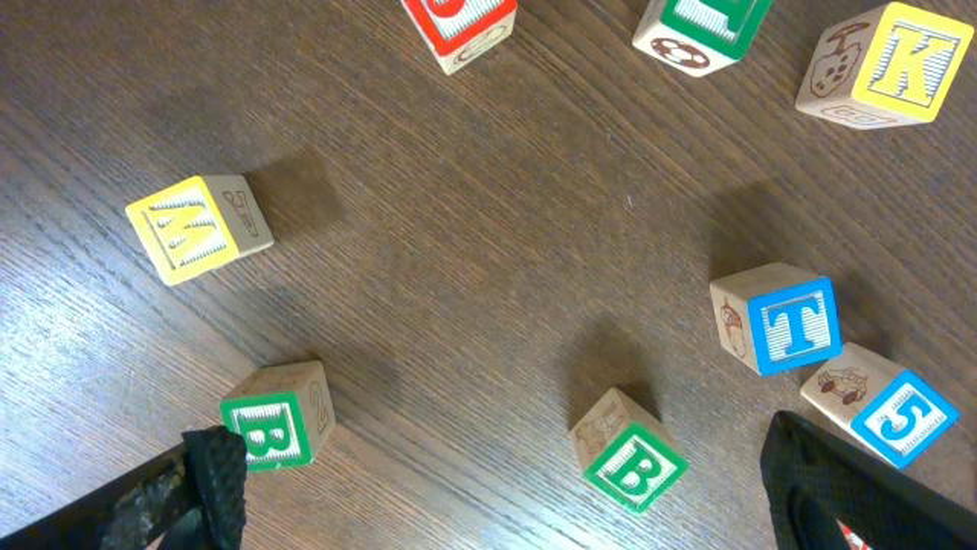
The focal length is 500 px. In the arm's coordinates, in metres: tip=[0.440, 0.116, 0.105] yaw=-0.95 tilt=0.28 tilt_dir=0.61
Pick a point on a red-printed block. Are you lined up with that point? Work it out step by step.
Red-printed block: pixel (463, 25)
Going straight down, the gripper lands at: (486, 309)
Error right in the image: about -0.008 m
Error up in the image: about 0.100 m
Image right, in the arm's axes = (cos(yaw), sin(yaw)) = (cos(-0.95), sin(-0.95)) = (0.582, -0.813)
Image up, in the arm's axes = (-sin(yaw), cos(yaw)) = (0.813, 0.582)
Move = error right * image right + error up * image up = -0.008 * (0.582, -0.813) + 0.100 * (0.813, 0.582) = (0.077, 0.065) m
New position = tip + move = (0.440, 0.116) + (0.077, 0.065) = (0.517, 0.181) m
Length of the move = sqrt(0.077^2 + 0.065^2) = 0.101 m
Lined up (within 0.02 m)? 0.101 >= 0.02, so no
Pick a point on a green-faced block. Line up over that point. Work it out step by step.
Green-faced block: pixel (277, 410)
Going straight down, the gripper lands at: (486, 309)
Error right in the image: about -0.077 m
Error up in the image: about -0.032 m
Image right, in the arm's axes = (cos(yaw), sin(yaw)) = (cos(-0.95), sin(-0.95)) = (0.582, -0.813)
Image up, in the arm's axes = (-sin(yaw), cos(yaw)) = (0.813, 0.582)
Move = error right * image right + error up * image up = -0.077 * (0.582, -0.813) + (-0.032) * (0.813, 0.582) = (-0.071, 0.044) m
New position = tip + move = (0.440, 0.116) + (-0.071, 0.044) = (0.369, 0.160) m
Length of the move = sqrt((-0.071)^2 + 0.044^2) = 0.084 m
Lined up before the move (within 0.02 m)? 0.084 >= 0.02, so no
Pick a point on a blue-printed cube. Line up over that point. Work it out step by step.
Blue-printed cube: pixel (774, 310)
Going straight down, the gripper lands at: (486, 309)
Error right in the image: about 0.103 m
Error up in the image: about 0.008 m
Image right, in the arm's axes = (cos(yaw), sin(yaw)) = (cos(-0.95), sin(-0.95)) = (0.582, -0.813)
Image up, in the arm's axes = (-sin(yaw), cos(yaw)) = (0.813, 0.582)
Move = error right * image right + error up * image up = 0.103 * (0.582, -0.813) + 0.008 * (0.813, 0.582) = (0.066, -0.079) m
New position = tip + move = (0.440, 0.116) + (0.066, -0.079) = (0.506, 0.037) m
Length of the move = sqrt(0.066^2 + (-0.079)^2) = 0.103 m
Lined up before the move (within 0.02 m)? 0.103 >= 0.02, so no
